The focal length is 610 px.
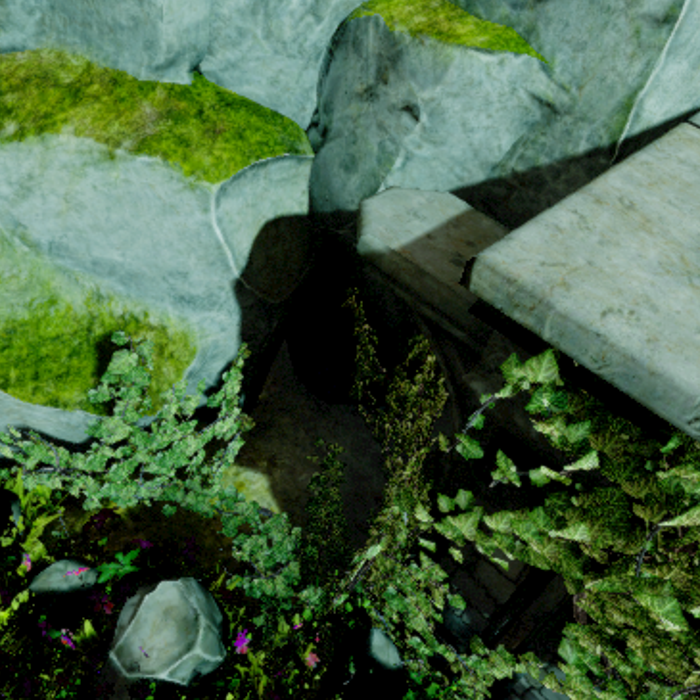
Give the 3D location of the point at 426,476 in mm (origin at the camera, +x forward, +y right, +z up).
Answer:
(4320, 547, -902)

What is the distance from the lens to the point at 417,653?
491 centimetres

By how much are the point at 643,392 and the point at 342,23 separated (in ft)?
11.6

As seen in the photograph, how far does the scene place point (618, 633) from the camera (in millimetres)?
2986

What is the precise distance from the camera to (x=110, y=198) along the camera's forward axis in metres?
4.40

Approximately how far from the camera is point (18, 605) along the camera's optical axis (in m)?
4.52

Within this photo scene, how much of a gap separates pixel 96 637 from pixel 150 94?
3922 millimetres

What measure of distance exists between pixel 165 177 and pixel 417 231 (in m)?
1.92

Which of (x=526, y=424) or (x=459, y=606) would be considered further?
(x=459, y=606)

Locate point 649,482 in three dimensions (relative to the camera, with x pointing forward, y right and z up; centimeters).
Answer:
(239, 119, -53)

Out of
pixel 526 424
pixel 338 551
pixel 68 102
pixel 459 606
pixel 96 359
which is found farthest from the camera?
pixel 338 551

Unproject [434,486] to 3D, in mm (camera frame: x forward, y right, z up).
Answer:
(4274, 595, -960)

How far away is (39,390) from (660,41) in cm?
469

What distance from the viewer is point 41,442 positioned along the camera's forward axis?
15.4ft

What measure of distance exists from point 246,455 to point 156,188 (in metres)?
2.95

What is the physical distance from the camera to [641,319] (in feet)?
7.35

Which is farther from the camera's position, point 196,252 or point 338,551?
point 338,551

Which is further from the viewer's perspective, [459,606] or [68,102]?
[68,102]

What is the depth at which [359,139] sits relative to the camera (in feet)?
15.1

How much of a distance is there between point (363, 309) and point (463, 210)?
2.77m

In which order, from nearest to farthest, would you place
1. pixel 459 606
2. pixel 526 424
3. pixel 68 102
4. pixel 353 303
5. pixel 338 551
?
pixel 526 424
pixel 459 606
pixel 68 102
pixel 338 551
pixel 353 303

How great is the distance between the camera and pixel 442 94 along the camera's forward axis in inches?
160

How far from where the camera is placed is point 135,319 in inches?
196
